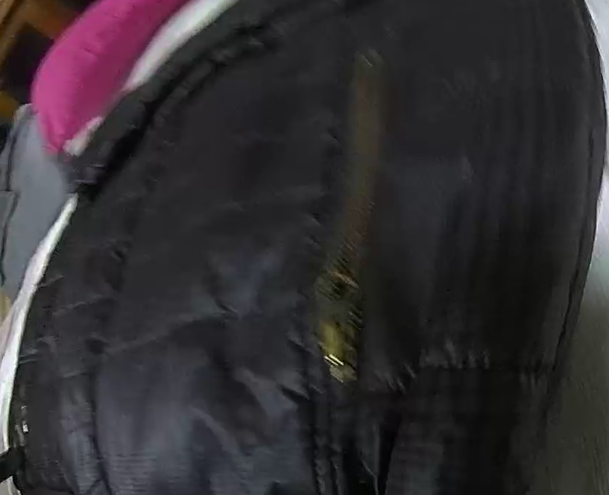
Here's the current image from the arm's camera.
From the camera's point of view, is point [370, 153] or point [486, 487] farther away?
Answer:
Point [370, 153]
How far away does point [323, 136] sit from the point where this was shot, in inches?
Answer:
7.2 inches
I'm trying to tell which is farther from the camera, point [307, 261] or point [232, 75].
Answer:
Point [232, 75]
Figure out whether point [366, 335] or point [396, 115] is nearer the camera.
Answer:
Point [366, 335]
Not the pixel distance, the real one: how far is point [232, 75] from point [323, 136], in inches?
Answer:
5.8 inches
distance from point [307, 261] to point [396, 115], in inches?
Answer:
2.3 inches
